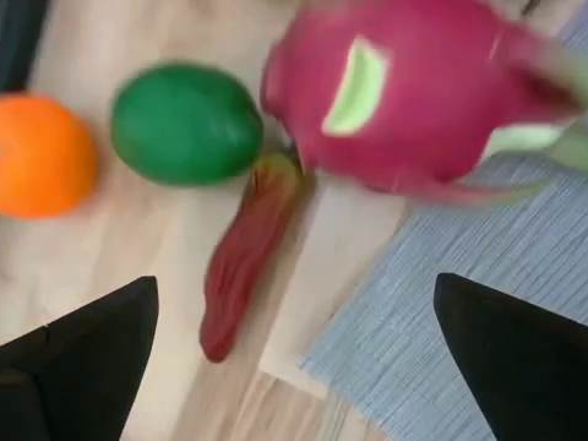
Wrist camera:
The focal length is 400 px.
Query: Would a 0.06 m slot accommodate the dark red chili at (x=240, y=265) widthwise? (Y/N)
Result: Y
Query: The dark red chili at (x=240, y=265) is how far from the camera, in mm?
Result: Estimated at 220 mm.
